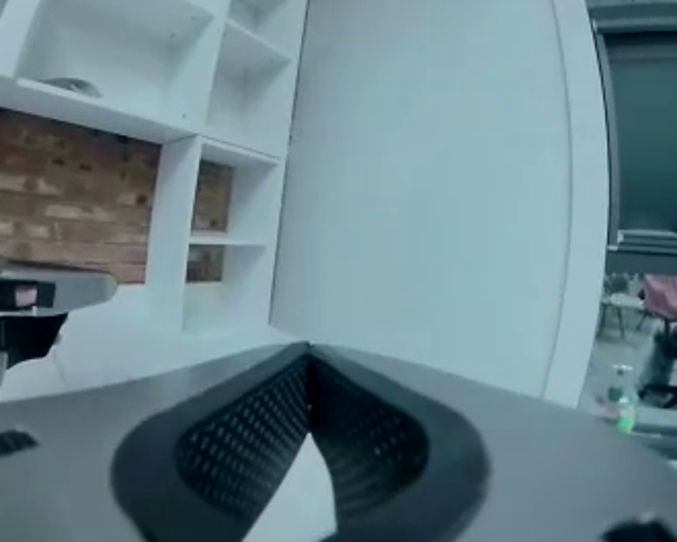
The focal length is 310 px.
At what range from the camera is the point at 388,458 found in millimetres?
82

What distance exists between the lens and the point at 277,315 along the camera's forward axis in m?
1.341

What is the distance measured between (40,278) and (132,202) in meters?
0.743

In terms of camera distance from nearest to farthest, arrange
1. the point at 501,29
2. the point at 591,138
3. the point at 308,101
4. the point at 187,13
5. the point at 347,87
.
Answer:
the point at 187,13 < the point at 591,138 < the point at 501,29 < the point at 347,87 < the point at 308,101

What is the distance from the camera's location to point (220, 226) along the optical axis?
104.5cm

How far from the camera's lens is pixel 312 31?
112.5cm

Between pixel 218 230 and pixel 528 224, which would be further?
pixel 218 230

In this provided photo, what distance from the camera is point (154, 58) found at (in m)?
0.652

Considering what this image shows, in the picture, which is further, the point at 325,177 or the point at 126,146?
the point at 325,177

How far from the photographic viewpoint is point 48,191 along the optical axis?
1.941ft

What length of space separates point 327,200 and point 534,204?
703 millimetres

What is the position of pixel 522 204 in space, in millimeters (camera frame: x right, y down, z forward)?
(495, -160, 755)

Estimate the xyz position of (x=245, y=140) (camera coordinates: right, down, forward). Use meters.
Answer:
(-0.244, -0.330, 0.728)

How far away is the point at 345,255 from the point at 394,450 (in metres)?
1.036

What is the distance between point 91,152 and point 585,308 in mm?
1339

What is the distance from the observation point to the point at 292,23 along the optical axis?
0.771 meters

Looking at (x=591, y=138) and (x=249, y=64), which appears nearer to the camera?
(x=591, y=138)

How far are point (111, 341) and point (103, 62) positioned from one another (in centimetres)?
70.2

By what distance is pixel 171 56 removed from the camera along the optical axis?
2.241 ft

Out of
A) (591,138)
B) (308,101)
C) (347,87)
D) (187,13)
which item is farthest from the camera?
(308,101)

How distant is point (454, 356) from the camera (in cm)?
90.6

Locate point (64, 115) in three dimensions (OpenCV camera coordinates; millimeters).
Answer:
(-639, -323, 505)

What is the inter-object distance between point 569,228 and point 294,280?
3.184 ft
